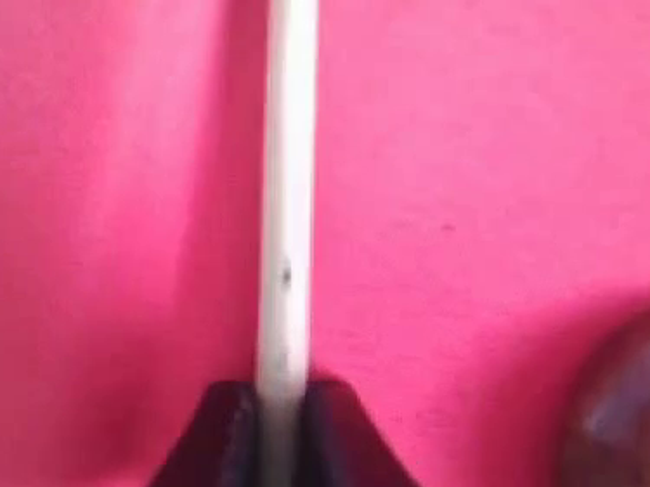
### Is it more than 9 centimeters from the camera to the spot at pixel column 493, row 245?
Yes.

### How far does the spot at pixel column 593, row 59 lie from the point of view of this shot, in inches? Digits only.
4.2

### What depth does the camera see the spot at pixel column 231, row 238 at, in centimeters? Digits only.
11.4

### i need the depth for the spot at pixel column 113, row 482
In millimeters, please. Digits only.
126

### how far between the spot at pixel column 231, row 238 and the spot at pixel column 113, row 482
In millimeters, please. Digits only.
42

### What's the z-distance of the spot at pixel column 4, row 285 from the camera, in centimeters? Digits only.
11.7

